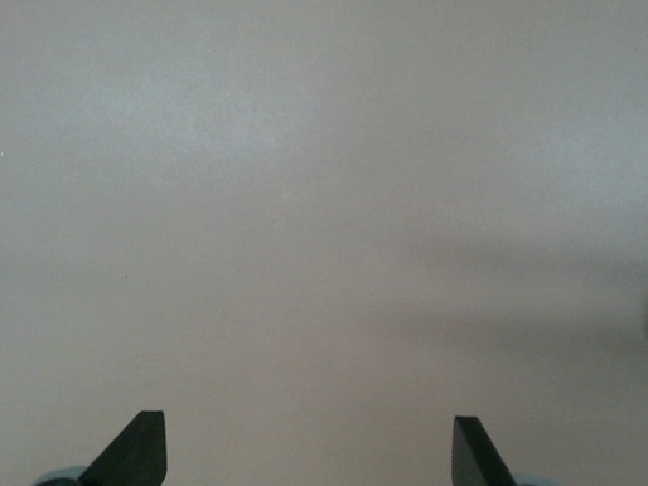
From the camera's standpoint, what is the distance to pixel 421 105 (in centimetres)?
57.2

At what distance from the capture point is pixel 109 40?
1.923 feet

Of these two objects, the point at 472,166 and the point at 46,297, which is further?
the point at 46,297

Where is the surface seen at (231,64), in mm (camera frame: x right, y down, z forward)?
(-108, -208, 581)

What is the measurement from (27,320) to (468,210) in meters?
0.574

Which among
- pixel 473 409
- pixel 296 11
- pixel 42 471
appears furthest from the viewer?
pixel 42 471

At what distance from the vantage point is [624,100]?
0.556 meters

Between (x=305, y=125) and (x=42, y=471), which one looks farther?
(x=42, y=471)

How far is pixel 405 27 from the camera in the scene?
0.563m

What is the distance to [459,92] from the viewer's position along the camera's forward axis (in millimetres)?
568

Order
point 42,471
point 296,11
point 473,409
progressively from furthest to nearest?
point 42,471 > point 473,409 > point 296,11

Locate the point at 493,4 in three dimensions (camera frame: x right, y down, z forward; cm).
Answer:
(19.3, -27.1, 55.4)

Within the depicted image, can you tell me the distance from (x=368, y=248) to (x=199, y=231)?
208mm

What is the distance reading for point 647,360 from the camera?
589mm

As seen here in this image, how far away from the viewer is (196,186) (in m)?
0.600

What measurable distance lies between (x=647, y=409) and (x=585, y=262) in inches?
8.30

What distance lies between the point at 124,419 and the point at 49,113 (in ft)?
1.300

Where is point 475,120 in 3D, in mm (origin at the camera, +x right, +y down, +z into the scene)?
(178, -144, 570)

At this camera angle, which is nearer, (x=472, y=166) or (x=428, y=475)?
(x=472, y=166)

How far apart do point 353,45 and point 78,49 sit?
1.062 feet

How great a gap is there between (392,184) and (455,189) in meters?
0.075

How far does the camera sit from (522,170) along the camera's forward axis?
22.56 inches

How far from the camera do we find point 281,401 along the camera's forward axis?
624 mm
